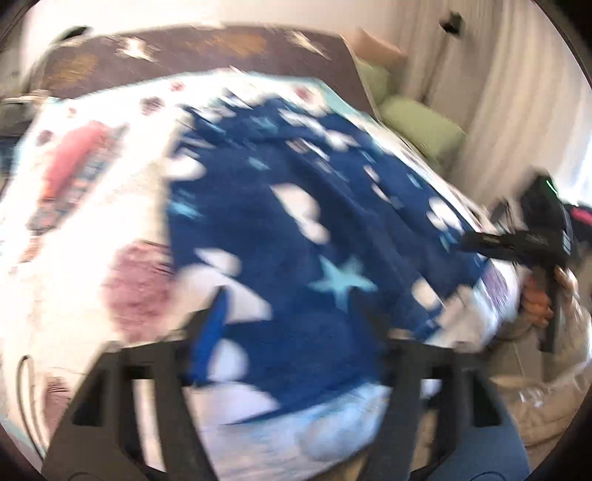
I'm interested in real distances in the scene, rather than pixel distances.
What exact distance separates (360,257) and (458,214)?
0.26 m

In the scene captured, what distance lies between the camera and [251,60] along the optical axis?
2.901ft

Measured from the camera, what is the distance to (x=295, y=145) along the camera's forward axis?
1.156 feet

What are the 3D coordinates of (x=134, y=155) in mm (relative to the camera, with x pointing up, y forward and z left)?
(151, 342, 290)

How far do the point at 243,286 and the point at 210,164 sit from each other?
200mm

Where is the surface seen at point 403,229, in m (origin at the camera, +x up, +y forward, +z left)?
(0.007, 0.258, -0.144)

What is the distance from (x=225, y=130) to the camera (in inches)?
13.13

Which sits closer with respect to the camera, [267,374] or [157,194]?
[267,374]

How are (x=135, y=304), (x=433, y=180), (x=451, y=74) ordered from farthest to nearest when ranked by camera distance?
1. (x=451, y=74)
2. (x=433, y=180)
3. (x=135, y=304)

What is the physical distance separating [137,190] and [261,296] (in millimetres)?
235

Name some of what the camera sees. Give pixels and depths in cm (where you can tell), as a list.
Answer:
- white printed bed sheet (92,221): 22.5 cm
- brown headboard (184,48)
- dark blue fleece garment (296,221): 22.4 cm

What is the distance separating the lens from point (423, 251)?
0.784 feet

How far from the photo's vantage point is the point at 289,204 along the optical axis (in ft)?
0.81

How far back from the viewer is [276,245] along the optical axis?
0.20m

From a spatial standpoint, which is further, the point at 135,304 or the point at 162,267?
the point at 162,267

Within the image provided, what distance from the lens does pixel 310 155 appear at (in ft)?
1.07

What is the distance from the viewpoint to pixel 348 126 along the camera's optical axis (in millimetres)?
478

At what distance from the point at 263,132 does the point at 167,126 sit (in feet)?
0.88
